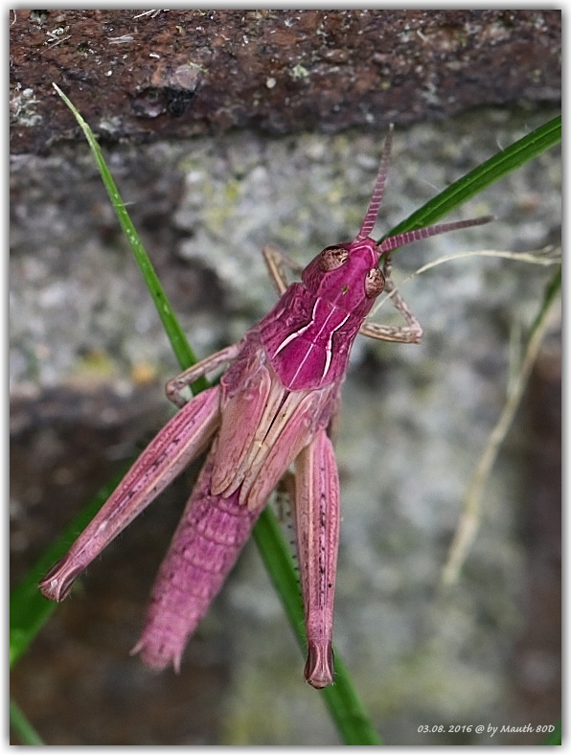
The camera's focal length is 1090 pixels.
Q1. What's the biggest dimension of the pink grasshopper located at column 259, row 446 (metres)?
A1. 0.022 metres

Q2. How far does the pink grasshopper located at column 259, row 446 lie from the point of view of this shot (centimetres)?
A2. 4.2 centimetres

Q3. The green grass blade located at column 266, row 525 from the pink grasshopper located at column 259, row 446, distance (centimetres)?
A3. 0.3 centimetres

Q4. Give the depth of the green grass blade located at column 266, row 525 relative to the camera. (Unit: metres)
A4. 0.041 metres

